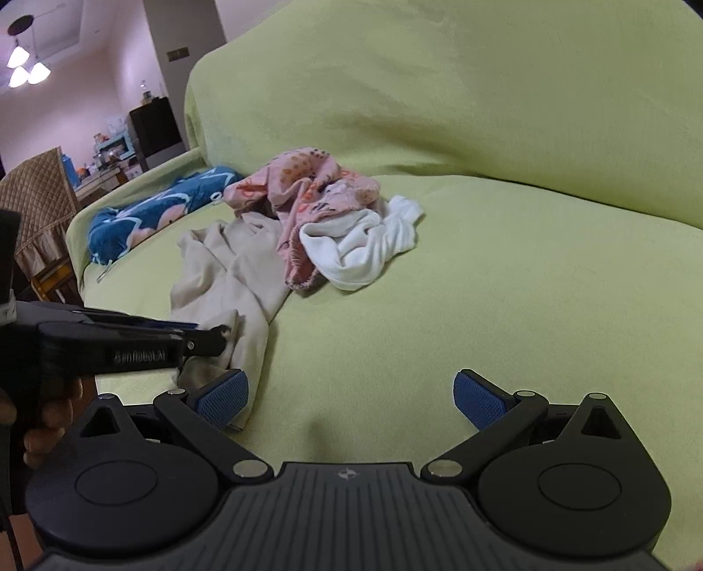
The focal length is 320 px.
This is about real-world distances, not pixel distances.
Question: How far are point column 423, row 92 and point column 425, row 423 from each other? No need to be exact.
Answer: Between point column 423, row 92 and point column 425, row 423, the distance is 473 mm.

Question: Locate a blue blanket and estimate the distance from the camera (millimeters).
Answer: column 145, row 215, 693 mm

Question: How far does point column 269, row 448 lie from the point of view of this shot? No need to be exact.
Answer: In this image, the depth of point column 269, row 448 is roughly 183 mm.

